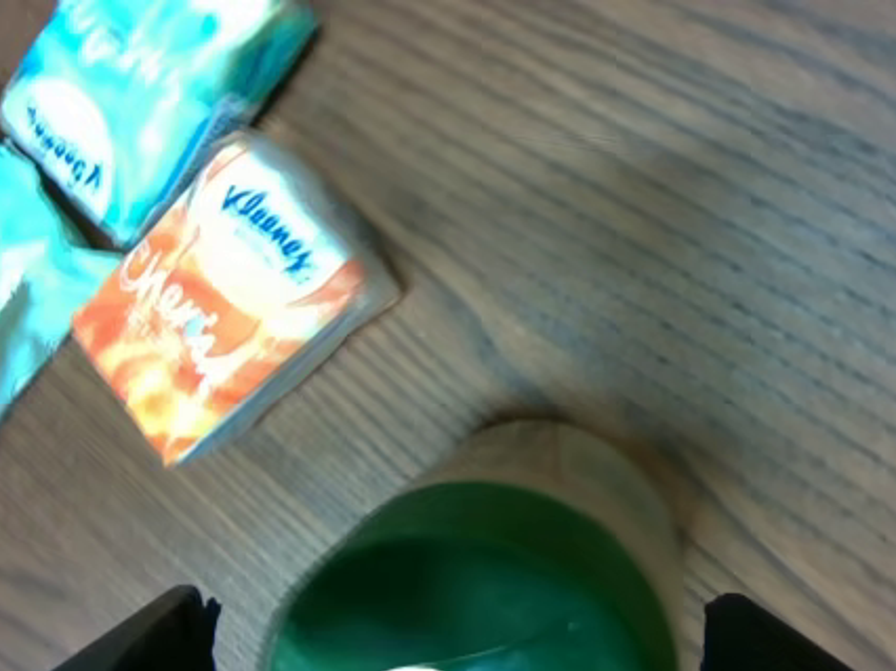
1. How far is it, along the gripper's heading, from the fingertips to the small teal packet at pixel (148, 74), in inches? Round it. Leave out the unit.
4
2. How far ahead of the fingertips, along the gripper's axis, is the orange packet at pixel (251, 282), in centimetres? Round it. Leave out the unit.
8
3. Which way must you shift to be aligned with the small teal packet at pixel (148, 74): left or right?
left
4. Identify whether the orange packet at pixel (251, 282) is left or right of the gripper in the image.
left
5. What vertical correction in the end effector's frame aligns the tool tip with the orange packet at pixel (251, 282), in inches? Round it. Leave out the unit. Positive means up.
1
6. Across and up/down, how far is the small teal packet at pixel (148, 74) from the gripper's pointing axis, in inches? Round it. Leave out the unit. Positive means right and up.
(-3, 3)
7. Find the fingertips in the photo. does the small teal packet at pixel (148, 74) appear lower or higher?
higher
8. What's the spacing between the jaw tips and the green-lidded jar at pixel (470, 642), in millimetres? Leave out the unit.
9
